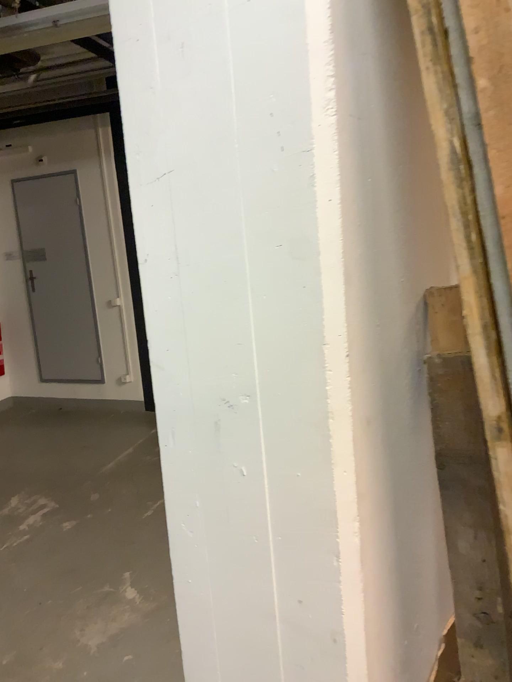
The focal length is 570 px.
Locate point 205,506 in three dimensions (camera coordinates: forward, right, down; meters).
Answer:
(0.96, -0.08, 0.29)

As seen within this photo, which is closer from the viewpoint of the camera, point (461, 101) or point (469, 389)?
point (461, 101)

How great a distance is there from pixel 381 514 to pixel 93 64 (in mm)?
3791

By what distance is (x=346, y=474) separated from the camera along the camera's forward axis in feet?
2.57

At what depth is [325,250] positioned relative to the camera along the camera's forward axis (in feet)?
2.42

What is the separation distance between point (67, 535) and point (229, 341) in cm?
286

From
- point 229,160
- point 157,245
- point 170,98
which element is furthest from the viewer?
point 157,245

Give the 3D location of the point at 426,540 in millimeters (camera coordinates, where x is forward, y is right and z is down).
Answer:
(1018, 307, 371)

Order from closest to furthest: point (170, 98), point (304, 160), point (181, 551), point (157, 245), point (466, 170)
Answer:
point (466, 170) < point (304, 160) < point (170, 98) < point (157, 245) < point (181, 551)

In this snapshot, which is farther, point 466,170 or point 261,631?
point 261,631

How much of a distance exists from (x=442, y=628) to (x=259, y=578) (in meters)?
0.42

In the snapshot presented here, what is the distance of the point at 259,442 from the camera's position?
859 mm

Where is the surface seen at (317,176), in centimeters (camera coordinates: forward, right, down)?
(72, 8, -20)

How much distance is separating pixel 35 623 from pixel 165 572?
61 cm

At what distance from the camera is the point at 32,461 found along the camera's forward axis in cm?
452

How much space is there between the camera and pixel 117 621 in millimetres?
2461

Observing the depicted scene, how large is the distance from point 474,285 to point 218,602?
0.69m

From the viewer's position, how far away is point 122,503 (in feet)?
11.9

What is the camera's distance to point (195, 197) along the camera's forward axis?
854 millimetres

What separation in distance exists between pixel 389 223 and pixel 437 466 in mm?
407

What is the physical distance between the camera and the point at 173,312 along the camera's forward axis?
928mm

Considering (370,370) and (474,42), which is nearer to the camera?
(474,42)

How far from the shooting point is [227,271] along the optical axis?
2.76 feet
